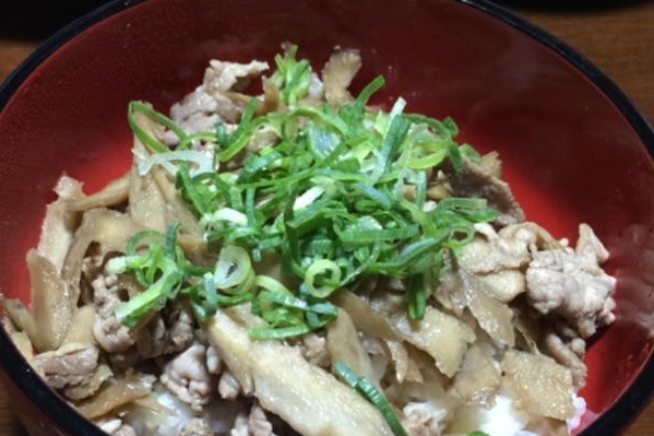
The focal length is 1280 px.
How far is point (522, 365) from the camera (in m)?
0.291
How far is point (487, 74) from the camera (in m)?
0.333
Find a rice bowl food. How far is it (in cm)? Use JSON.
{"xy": [313, 294], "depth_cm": 27.4}
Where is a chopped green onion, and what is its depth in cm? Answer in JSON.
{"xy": [305, 202], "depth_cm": 28.5}
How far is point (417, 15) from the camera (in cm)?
33.2
